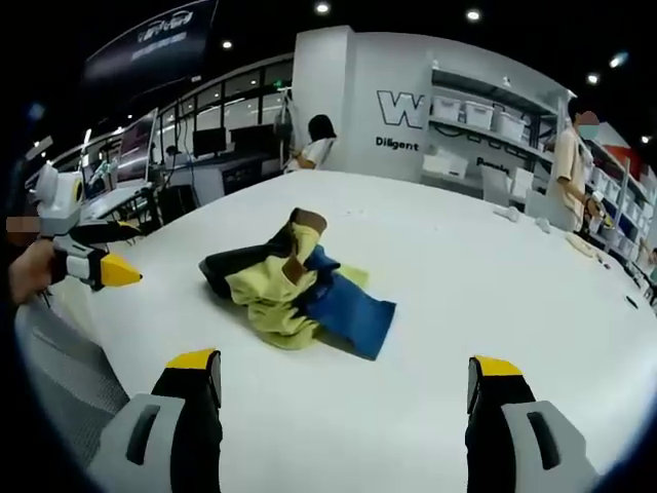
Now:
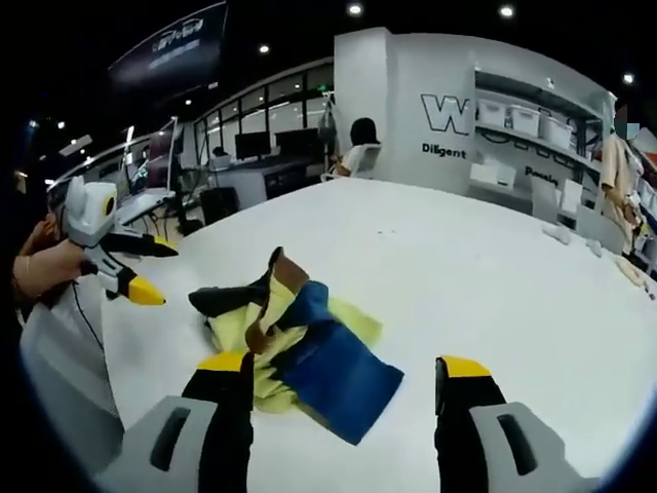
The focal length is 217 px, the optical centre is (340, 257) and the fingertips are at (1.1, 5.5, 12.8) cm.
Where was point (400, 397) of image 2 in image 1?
[398, 325]
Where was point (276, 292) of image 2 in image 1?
[308, 233]
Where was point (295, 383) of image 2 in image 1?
[317, 315]
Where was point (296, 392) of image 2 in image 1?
[318, 324]
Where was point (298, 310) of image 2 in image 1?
[310, 259]
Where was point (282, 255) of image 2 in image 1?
[303, 211]
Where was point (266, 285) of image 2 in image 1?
[284, 239]
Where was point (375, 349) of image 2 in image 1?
[368, 291]
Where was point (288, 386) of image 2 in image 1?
[312, 319]
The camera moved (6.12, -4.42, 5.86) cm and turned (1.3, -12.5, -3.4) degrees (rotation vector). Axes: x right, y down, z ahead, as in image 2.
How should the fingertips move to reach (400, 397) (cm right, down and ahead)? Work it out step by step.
In image 1: (398, 325)
Lens distortion: too large to triangulate
Depth by eye: about 17.3 cm
Right of the camera: about 5.9 cm
Down from the camera: about 13.7 cm
From the fingertips = (right, down, depth) - fingertips = (5.9, 13.7, 17.3) - (1.1, 5.5, 12.8) = (4.8, 8.2, 4.5) cm
Is that point where the fingertips would close? no
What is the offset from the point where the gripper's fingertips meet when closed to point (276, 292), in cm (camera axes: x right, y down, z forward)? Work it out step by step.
In image 1: (308, 233)
Lens distortion: small
With the camera's turn undone = (308, 233) rotated by (-1.3, 12.5, 3.4) degrees = (357, 238)
Disparity in x = 357 - 276 = 81 px
Pixels from centre = 357 - 340 = 17 px
Depth = (focal length * move right - pixels from centre * move ahead) / disparity = (217 * 6.12 - 17 * 5.86) / 81 = (1328.04 - 99.62) / 81 = 1228.42 / 81 = 15.2 cm
Right of the camera: about -4.6 cm
Down from the camera: about 2.6 cm
From the fingertips = (right, down, depth) - fingertips = (-4.6, 2.6, 15.2) - (1.1, 5.5, 12.8) = (-5.7, -2.9, 2.4) cm
Is that point where the fingertips would close? no
